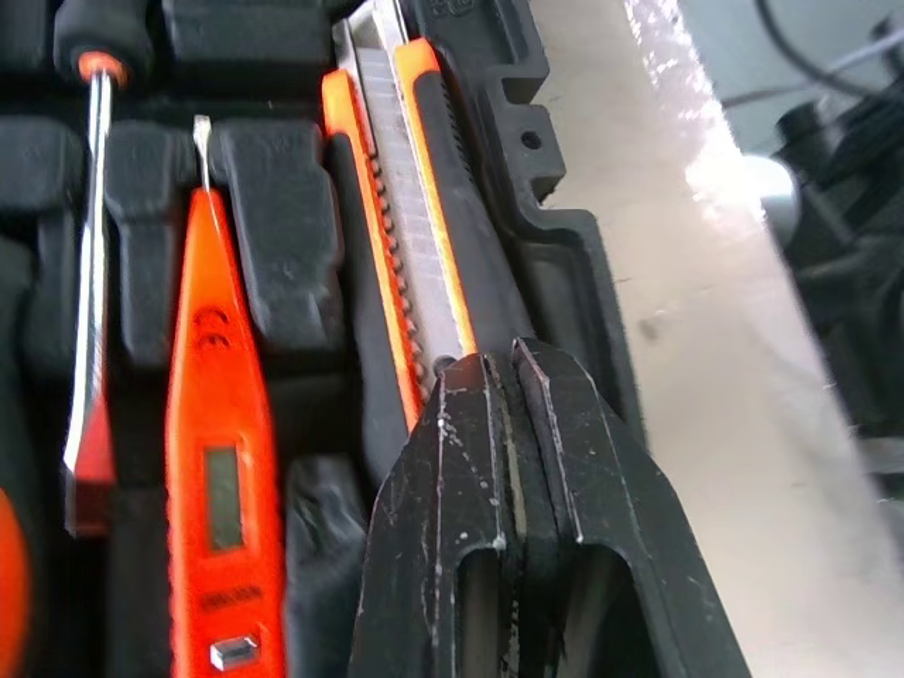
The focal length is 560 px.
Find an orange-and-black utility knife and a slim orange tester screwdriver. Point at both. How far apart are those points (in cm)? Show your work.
Orange-and-black utility knife: pixel (428, 264), depth ≈ 11.1 cm
Slim orange tester screwdriver: pixel (221, 459), depth ≈ 9.2 cm
Offset across the image ≈ 4.8 cm
Depth offset = 11.1 − 9.2 = 1.9 cm
Total distance = √(offset across the image² + depth offset²) = √(4.8² + 1.9²) = 5.2 cm
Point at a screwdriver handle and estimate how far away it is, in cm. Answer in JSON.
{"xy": [92, 28], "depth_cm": 11.2}
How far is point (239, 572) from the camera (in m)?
0.087
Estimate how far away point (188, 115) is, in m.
0.124
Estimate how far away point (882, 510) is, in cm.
14.1
